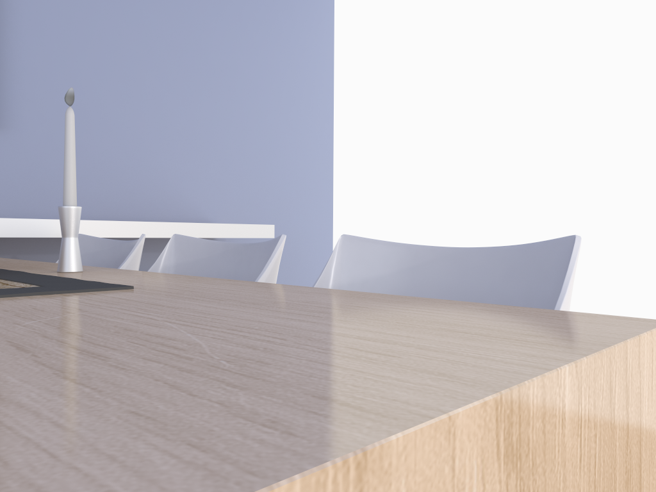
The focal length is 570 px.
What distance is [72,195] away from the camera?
1065 millimetres

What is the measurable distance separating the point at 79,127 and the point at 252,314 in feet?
7.36

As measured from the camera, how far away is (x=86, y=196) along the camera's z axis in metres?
2.46

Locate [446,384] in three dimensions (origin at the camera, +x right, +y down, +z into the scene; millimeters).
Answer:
(56, 66, 269)

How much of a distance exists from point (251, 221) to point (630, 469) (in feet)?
9.19

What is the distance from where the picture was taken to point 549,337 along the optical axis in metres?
0.40

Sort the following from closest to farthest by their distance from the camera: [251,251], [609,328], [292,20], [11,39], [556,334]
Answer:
1. [556,334]
2. [609,328]
3. [251,251]
4. [11,39]
5. [292,20]

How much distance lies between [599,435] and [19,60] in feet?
8.24

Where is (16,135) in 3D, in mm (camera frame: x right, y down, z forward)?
(-1235, -439, 2256)

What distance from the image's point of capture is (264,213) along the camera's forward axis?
3178 mm

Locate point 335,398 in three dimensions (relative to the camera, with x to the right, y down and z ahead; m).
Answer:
(0.00, 0.07, 0.25)

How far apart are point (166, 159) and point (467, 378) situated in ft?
8.66

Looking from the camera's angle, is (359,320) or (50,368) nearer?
(50,368)

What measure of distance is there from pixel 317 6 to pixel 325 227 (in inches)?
52.9

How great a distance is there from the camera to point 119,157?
2564 millimetres

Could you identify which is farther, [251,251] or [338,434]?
[251,251]

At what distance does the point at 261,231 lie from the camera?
8.44 ft

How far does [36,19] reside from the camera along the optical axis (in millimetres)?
2303

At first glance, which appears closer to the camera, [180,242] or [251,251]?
[251,251]

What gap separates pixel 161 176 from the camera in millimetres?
2716

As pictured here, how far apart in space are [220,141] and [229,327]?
2643mm

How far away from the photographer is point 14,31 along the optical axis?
7.36 ft

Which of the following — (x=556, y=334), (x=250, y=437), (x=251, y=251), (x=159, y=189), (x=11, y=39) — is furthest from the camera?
(x=159, y=189)
